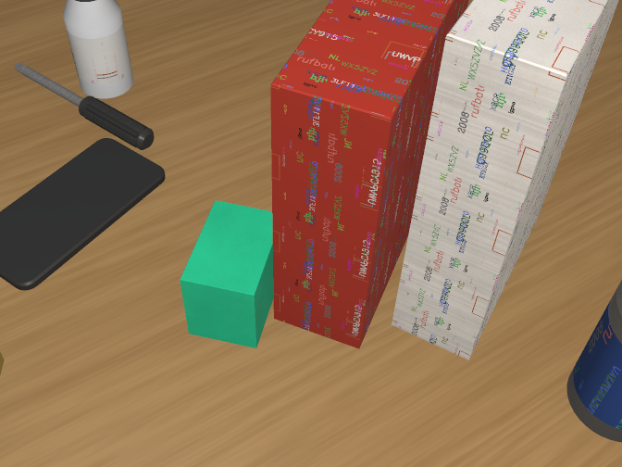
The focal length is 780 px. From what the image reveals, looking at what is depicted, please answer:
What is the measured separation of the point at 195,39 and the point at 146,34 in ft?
0.151

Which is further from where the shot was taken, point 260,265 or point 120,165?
point 120,165

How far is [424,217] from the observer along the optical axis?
17.17 inches

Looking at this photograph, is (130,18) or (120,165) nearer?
(120,165)

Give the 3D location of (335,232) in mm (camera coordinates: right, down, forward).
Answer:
(14, -1, 435)

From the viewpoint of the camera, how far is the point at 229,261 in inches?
18.93

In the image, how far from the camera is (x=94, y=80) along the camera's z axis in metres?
0.653

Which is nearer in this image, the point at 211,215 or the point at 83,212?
the point at 211,215

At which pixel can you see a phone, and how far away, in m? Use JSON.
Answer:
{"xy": [63, 213], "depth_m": 0.571}

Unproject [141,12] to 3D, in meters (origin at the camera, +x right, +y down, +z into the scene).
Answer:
(-0.163, -0.212, 0.752)

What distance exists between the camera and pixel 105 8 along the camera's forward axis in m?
0.615

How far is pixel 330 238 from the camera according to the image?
440 millimetres

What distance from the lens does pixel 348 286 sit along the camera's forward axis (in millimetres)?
466

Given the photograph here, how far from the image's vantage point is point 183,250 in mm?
562

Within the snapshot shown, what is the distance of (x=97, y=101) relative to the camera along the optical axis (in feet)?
2.086

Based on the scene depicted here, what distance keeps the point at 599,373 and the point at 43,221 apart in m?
0.390

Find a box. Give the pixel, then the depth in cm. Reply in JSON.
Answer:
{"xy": [491, 157], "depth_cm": 38.2}

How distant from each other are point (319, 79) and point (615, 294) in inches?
7.99

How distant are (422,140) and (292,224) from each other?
0.105 meters
